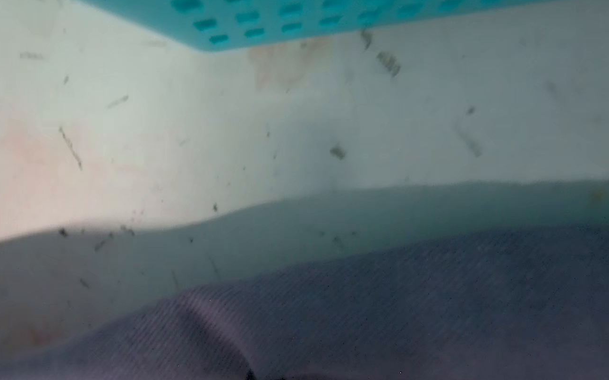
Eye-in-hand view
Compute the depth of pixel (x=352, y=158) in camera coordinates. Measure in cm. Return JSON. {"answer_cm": 11.2}
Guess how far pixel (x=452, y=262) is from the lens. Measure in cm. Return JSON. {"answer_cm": 10.4}
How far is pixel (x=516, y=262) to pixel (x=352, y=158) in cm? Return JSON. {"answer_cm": 5.6}
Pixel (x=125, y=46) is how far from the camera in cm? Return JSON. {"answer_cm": 11.0}
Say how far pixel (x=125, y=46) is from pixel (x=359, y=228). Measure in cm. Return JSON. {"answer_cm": 10.4}
